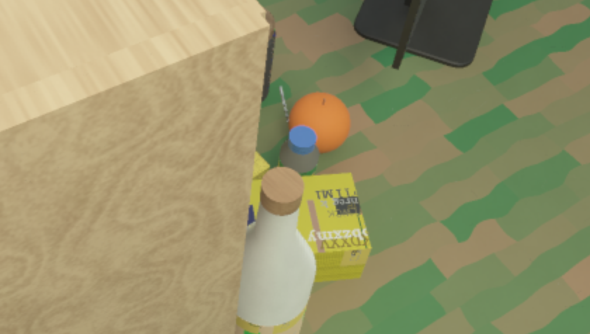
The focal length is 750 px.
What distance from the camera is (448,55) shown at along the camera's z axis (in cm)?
103.3

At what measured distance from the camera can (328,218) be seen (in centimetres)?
79.3

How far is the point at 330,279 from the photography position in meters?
0.825

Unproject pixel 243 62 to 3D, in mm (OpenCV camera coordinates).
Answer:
(-22, -46, 326)

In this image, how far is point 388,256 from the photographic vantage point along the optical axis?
85.4 cm

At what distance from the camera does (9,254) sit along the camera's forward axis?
33.2 cm

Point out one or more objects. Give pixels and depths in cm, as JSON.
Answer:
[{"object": "bottle", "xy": [271, 285], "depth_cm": 58.8}]

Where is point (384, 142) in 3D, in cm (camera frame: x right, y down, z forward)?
(10.9, -3.1, 94.6)

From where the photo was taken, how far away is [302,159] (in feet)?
2.704

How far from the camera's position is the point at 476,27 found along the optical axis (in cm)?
107.1

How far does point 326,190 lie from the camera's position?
813 millimetres

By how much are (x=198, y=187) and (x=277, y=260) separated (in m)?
0.204
